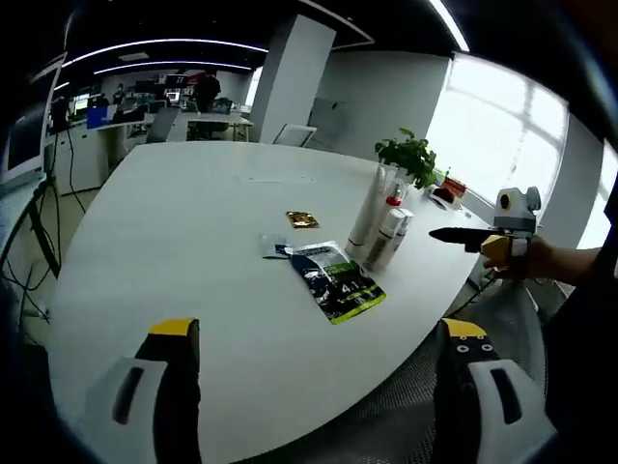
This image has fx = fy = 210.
Q1. Relative to the camera, is the spot at pixel x=261, y=82 farther off than the spot at pixel x=416, y=174?
A1. yes

Q2. From the spot at pixel x=379, y=132, how far is the spot at pixel x=304, y=114 (m)?
A2. 1.16m

Q3. In terms of distance to the camera, which is greater: the spot at pixel x=379, y=132 or the spot at pixel x=274, y=284?
A3. the spot at pixel x=379, y=132

Q4. Give me the depth of the spot at pixel x=168, y=217. Give it in m.
A4. 0.34m

Q5. Tell me the distance from the camera to the spot at pixel x=304, y=114. Give it in m.
A5. 2.79m

Q6. How far away from the viewer does the spot at pixel x=396, y=132 sit (m)?
A6. 2.44m

